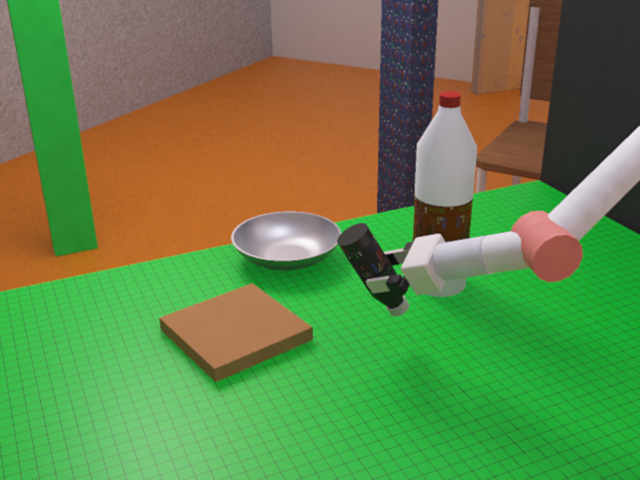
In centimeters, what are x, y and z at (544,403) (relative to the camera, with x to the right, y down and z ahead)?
(28.3, 20.6, 99.1)

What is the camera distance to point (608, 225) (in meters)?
1.44

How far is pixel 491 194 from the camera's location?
1.58 metres

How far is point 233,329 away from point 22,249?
1.92 meters

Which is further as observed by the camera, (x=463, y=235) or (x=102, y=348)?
(x=463, y=235)

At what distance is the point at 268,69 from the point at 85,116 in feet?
4.63

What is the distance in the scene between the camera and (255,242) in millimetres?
1371

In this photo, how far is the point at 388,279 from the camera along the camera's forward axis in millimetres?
1013

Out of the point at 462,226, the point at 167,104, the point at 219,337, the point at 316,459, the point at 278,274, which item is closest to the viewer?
the point at 316,459

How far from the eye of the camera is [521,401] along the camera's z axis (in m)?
0.99

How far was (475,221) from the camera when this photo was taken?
1465 mm

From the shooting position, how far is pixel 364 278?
1047mm

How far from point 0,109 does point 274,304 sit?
2.75 m

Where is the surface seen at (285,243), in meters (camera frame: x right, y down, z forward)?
(-0.061, 0.006, 1.384)

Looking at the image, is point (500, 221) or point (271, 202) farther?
point (271, 202)

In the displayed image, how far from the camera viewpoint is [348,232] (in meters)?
1.04

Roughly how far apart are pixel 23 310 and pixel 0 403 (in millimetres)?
229
